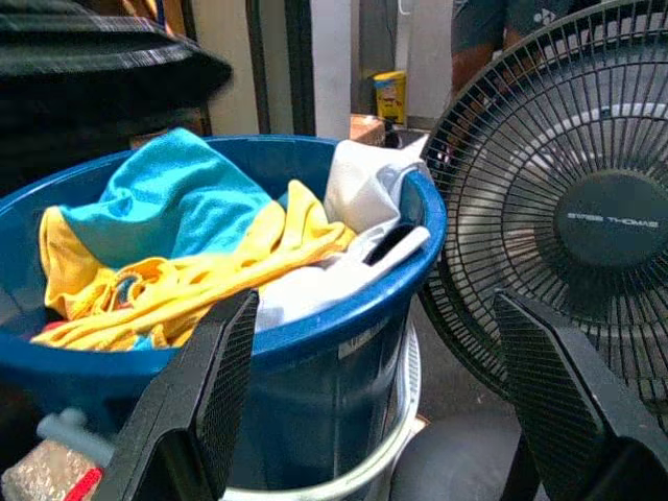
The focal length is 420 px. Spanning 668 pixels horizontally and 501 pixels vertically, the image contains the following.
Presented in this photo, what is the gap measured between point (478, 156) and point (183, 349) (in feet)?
1.195

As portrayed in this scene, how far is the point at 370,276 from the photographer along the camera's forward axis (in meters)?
0.212

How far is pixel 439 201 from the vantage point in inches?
11.15

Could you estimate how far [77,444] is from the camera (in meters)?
0.163

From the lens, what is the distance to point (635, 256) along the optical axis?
31.8 cm

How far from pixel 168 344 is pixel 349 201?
0.179 metres

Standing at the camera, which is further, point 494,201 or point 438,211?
point 494,201

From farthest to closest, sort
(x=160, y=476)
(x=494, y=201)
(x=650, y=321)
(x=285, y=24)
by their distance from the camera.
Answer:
(x=285, y=24), (x=494, y=201), (x=650, y=321), (x=160, y=476)

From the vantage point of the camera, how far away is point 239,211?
396 mm

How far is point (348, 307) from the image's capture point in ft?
0.619

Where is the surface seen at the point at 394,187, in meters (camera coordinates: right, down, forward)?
(0.047, -0.044, 0.330)

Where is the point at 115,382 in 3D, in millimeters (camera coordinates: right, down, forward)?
(-81, 51, 157)

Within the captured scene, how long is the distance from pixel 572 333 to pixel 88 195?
0.373 metres

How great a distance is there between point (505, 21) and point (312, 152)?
1098 mm

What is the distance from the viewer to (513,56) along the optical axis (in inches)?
14.31

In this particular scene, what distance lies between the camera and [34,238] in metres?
0.314

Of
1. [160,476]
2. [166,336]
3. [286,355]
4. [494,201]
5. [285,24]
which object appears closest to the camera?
[160,476]

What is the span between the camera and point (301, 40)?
1.093m

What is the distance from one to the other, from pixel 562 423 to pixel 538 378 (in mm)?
12

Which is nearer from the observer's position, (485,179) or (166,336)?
(166,336)

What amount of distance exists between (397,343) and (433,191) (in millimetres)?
110

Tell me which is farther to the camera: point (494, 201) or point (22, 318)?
point (494, 201)

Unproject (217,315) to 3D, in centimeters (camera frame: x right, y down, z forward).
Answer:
(-2.6, 1.6, 9.6)
